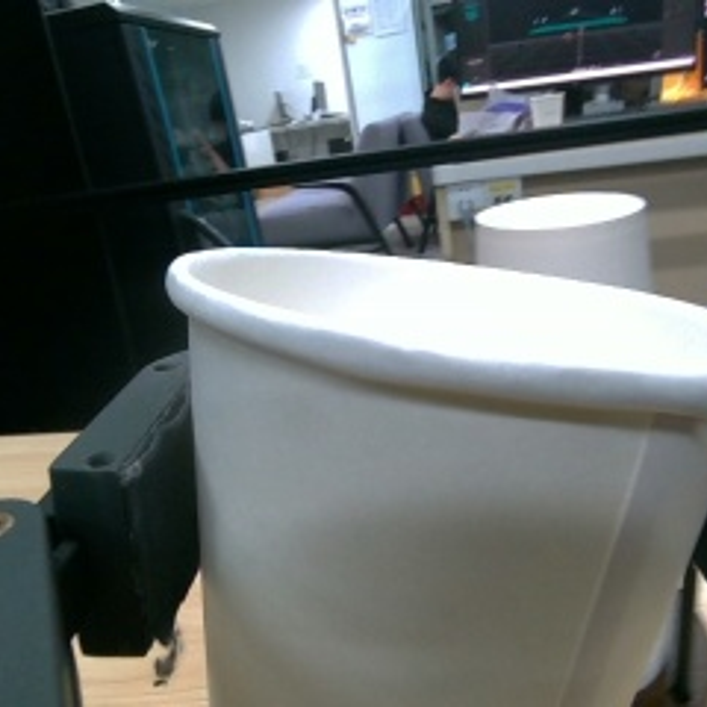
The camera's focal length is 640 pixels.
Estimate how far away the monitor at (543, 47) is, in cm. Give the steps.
True size ≈ 59.8 cm
Edge pixels: (458, 47), (693, 47)
Size in the image = 693 - 458 = 235 px
Distance from the camera = focal length * true size / size in the image = 640 * 59.8 / 235 = 162.9 cm
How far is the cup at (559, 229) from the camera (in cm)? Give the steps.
True size ≈ 5.6 cm
Edge pixels: (478, 217), (650, 244)
Size in the image = sqrt((650 - 478)^2 + (244 - 217)^2) = 174 px
Distance from the camera = focal length * true size / size in the image = 640 * 5.6 / 174 = 20.6 cm
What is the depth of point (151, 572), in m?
0.072
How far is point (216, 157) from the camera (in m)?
1.745
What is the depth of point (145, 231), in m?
1.375
